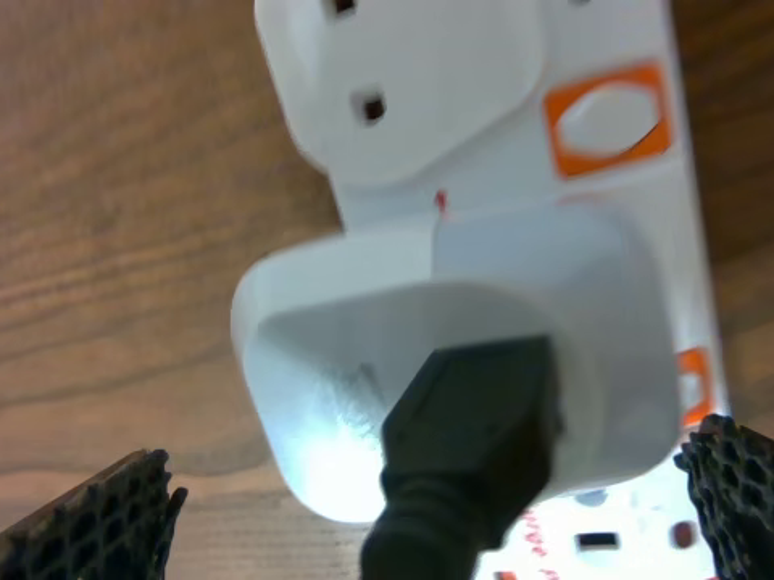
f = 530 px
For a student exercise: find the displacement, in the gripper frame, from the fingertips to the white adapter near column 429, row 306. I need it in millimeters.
right by 3 millimetres, up by 40 millimetres, back by 9 millimetres

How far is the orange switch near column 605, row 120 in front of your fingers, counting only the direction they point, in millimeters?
22 millimetres

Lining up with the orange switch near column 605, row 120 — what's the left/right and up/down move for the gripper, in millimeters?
right by 34 millimetres, up by 60 millimetres

